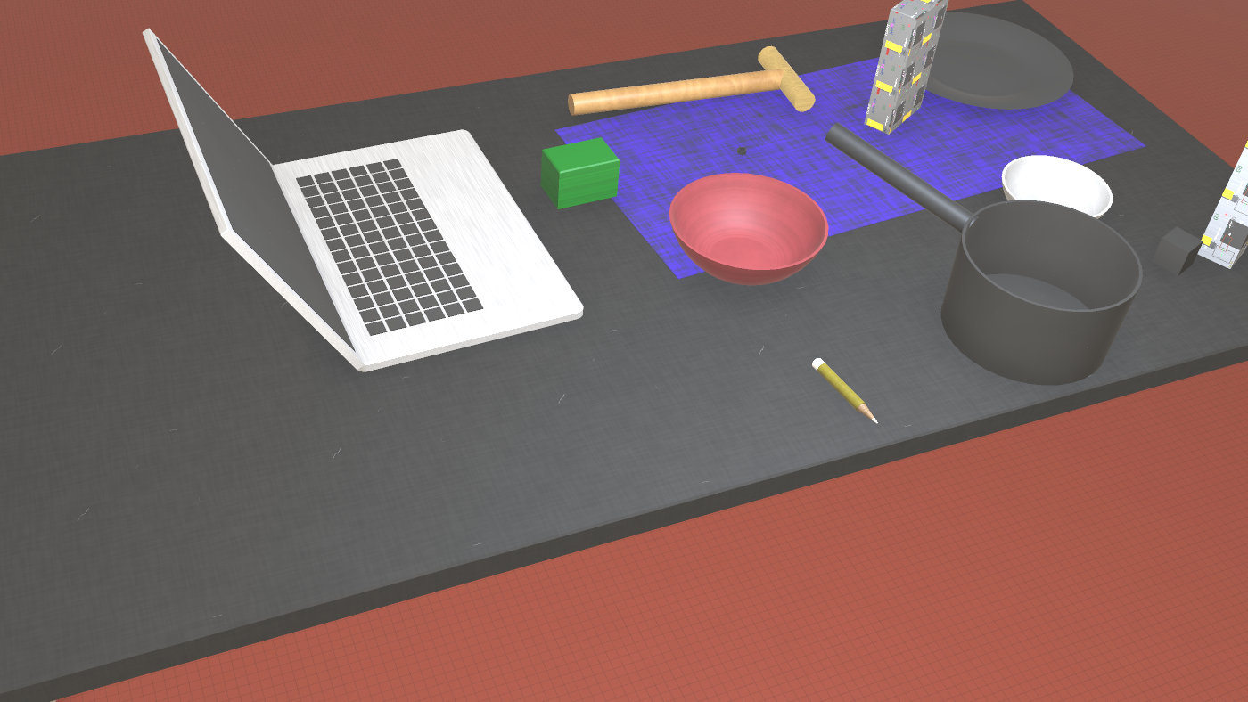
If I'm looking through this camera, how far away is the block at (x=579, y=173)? Somewhere near 1.4 m.
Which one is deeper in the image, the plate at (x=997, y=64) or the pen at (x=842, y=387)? The plate, it's more distant.
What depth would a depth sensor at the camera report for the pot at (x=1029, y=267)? The pot at (x=1029, y=267) sits about 1.4 m away.
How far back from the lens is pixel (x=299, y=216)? Roughly 1.3 m.
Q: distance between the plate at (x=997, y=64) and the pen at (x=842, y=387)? Around 0.7 m.
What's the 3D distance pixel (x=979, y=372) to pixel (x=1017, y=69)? Estimated: 0.6 m.
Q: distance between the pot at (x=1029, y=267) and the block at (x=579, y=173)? ~0.5 m
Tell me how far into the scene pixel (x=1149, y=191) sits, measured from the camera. Roughly 1.5 m from the viewpoint.
